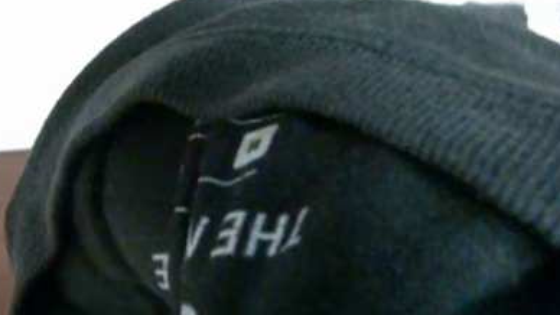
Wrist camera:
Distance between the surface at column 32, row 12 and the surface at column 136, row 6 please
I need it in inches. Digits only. 3.5
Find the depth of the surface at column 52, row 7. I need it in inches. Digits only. 14.1
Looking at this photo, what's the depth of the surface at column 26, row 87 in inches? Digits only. 17.0
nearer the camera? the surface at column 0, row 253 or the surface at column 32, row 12 surface at column 32, row 12
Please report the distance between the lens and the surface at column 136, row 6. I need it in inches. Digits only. 14.3
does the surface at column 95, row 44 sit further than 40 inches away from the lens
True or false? false
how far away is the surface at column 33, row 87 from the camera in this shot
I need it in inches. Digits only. 17.0
